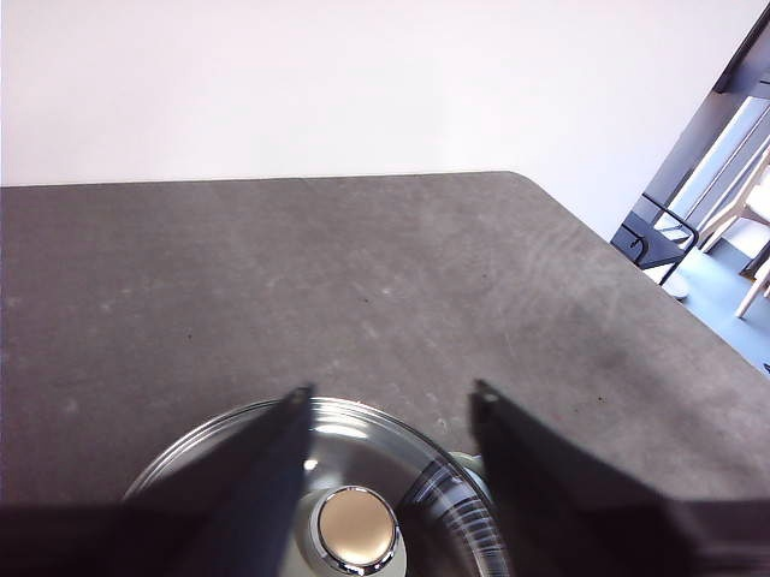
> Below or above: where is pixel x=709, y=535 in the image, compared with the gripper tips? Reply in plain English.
Pixel x=709, y=535 appears below the gripper tips in the image.
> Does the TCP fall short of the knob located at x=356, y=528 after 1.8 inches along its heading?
yes
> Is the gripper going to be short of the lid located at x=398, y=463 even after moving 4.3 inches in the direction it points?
yes
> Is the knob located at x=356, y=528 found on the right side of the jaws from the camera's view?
no
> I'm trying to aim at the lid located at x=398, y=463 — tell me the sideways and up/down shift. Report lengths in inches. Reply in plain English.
Aiming the tool tip at the lid located at x=398, y=463 without moving forward requires 0.1 inches to the right and 7.3 inches down.
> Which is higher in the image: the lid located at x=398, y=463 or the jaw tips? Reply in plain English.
The jaw tips are higher in the image.
